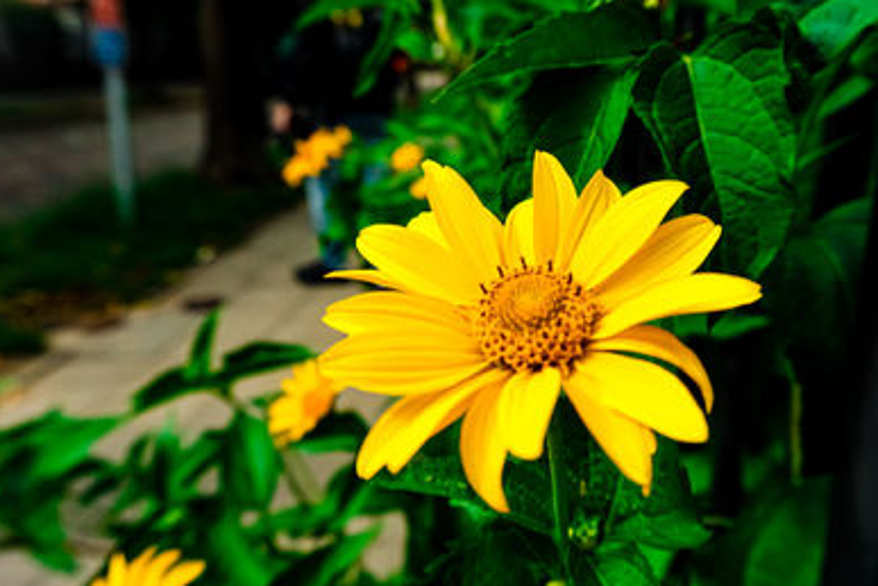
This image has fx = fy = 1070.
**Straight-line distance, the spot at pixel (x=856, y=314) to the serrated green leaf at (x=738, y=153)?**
The spot at pixel (x=856, y=314) and the serrated green leaf at (x=738, y=153) are 70 millimetres apart.

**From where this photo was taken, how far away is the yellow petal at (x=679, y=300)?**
From the viewpoint of this photo, the yellow petal at (x=679, y=300) is 162 millimetres away.

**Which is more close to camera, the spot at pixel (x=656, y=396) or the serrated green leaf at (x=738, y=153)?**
Between the serrated green leaf at (x=738, y=153) and the spot at pixel (x=656, y=396), the nearer to the camera turns out to be the spot at pixel (x=656, y=396).

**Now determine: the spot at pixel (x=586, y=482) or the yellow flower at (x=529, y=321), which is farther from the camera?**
When the spot at pixel (x=586, y=482) and the yellow flower at (x=529, y=321) are compared by camera distance, the farther is the spot at pixel (x=586, y=482).

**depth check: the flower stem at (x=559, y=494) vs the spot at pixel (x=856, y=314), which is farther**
Comparing the flower stem at (x=559, y=494) with the spot at pixel (x=856, y=314), the object at greater depth is the spot at pixel (x=856, y=314).

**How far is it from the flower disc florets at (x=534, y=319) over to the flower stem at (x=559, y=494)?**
The distance separating the flower disc florets at (x=534, y=319) and the flower stem at (x=559, y=494) is roughly 29 millimetres.

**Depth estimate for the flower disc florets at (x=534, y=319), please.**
Judging by eye, the flower disc florets at (x=534, y=319) are 176 millimetres from the camera.

